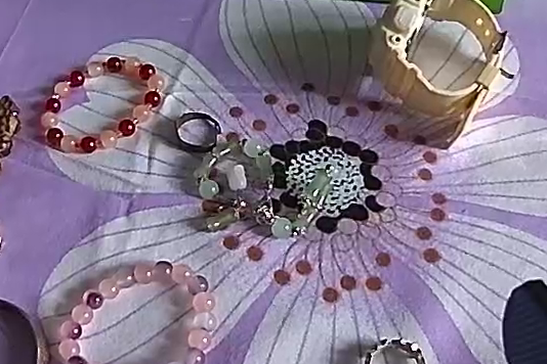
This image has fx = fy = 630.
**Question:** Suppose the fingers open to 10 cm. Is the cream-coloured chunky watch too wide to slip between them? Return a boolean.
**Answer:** False

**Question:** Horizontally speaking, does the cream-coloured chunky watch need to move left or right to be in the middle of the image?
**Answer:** Left.

